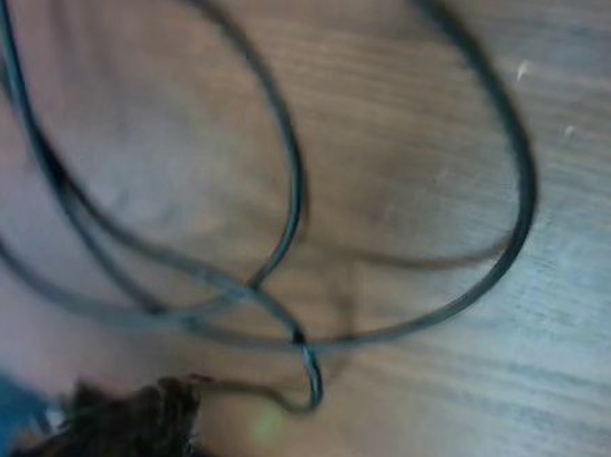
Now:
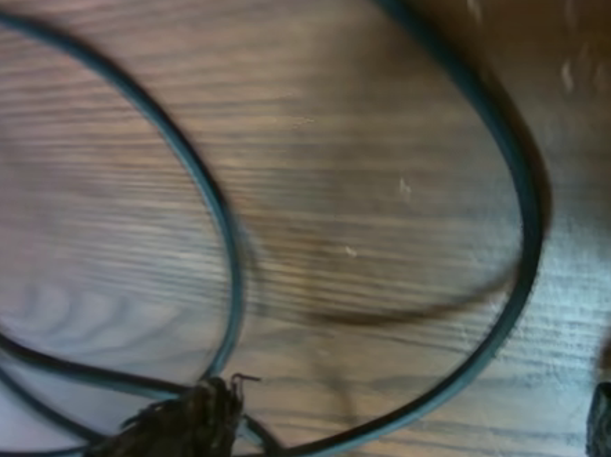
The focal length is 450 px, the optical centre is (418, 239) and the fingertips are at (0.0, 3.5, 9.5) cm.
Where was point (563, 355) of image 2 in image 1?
[522, 308]
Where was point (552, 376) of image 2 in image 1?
[510, 321]
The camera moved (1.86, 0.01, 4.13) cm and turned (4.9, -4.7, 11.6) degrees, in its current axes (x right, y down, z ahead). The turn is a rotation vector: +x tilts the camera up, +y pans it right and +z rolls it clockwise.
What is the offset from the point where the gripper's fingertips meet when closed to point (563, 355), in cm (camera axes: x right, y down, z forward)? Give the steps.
Match in image 1: (522, 308)
Lens distortion: small
Without the rotation = (522, 308) rotated by (-4.9, 4.7, -11.6) degrees = (580, 323)
Shift in y = 323 − 355 = -32 px
Pixels from centre = 323 − 239 = 84 px
Depth = (focal length × move down − pixels from centre × move ahead) / shift = (450 × 0.01 − 84 × 4.13) / (-32) = (4.5 − 346.92) / (-32) = -342.42 / (-32) = 10.7 cm
Right of the camera = (x − centre x) × depth / focal length = (563 − 418) × 10.7 / 450 = 3.4 cm
Down from the camera = (y − centre y) × depth / focal length = (355 − 239) × 10.7 / 450 = 2.8 cm
Offset = (right, down, depth) − fingertips = (3.4, 2.8, 10.7) − (0.0, 3.5, 9.5) = (3.4, -0.7, 1.2) cm
Between the fingers? maybe
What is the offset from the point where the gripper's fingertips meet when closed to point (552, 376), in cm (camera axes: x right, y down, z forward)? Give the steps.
Match in image 1: (510, 321)
Lens distortion: small
Without the rotation = (510, 321) rotated by (-4.9, 4.7, -11.6) degrees = (570, 339)
Shift in y = 339 − 376 = -37 px
Pixels from centre = 339 − 239 = 100 px
Depth = (focal length × move down − pixels from centre × move ahead) / shift = (450 × 0.01 − 100 × 4.13) / (-37) = (4.5 − 413) / (-37) = -408.5 / (-37) = 11.0 cm
Right of the camera = (x − centre x) × depth / focal length = (552 − 418) × 11.0 / 450 = 3.3 cm
Down from the camera = (y − centre y) × depth / focal length = (376 − 239) × 11.0 / 450 = 3.3 cm
Offset = (right, down, depth) − fingertips = (3.3, 3.3, 11.0) − (0.0, 3.5, 9.5) = (3.3, -0.2, 1.5) cm
Between the fingers? maybe
